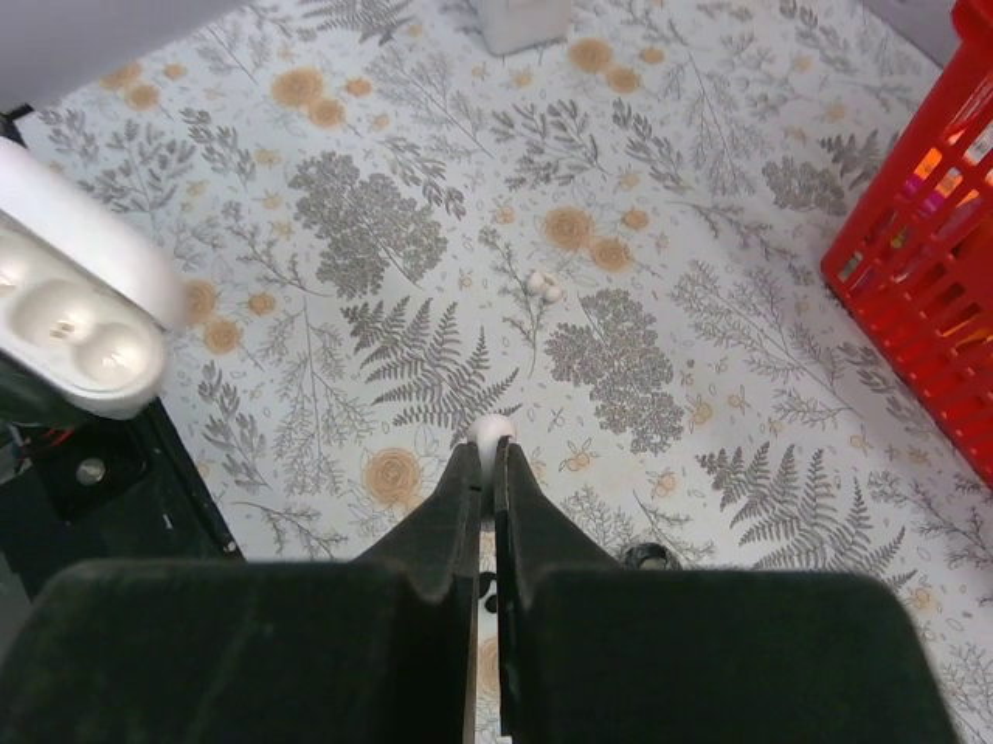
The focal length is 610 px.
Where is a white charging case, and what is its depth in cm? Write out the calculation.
Position in the image: (90, 293)
Edges: (12, 357), (115, 216)
Apparent size = √((115 − 12)² + (357 − 216)²) = 175 px
Physical size ≈ 3.8 cm
Depth = focal length × physical size / apparent size = 610 × 3.8 / 175 = 13.2 cm
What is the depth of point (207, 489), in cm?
43.6
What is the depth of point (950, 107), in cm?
29.9
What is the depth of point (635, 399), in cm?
44.5
